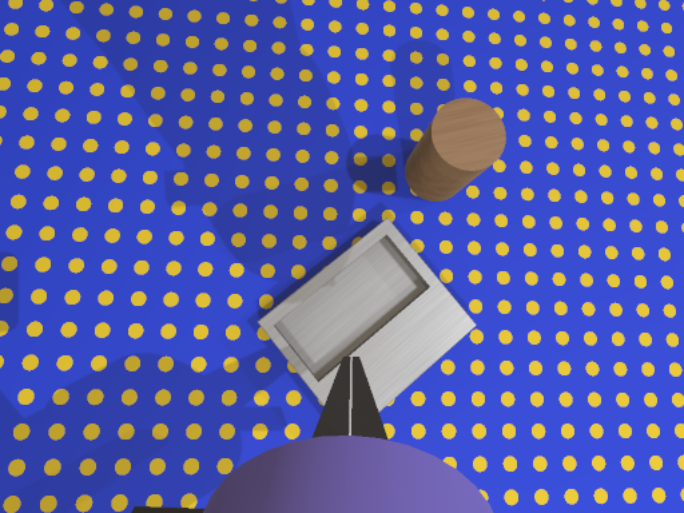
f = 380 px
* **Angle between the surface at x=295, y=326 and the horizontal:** 0°
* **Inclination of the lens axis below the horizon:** 81°
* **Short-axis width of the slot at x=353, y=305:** 3.7 cm
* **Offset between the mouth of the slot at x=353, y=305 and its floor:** 0.8 cm
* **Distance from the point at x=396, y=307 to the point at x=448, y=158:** 8.5 cm
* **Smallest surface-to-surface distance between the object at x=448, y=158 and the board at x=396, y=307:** 2.6 cm
